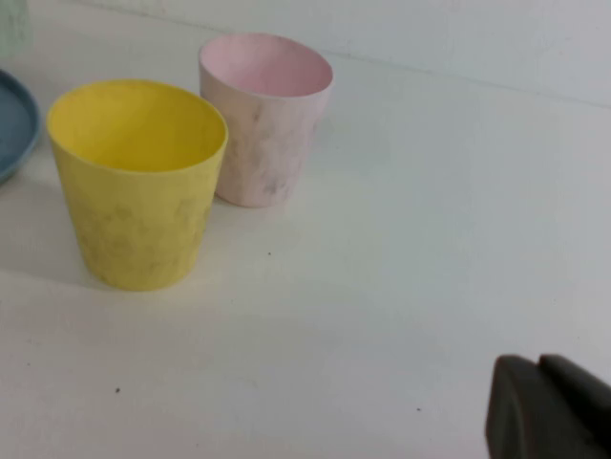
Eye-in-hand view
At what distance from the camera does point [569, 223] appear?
42.3 cm
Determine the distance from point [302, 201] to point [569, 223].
19.9 cm
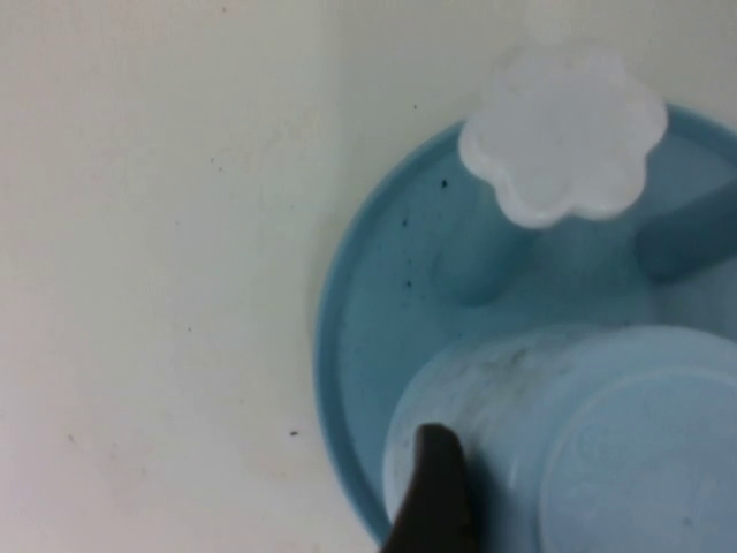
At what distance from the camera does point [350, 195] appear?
26.5 cm
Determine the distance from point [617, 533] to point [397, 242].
17.0 cm
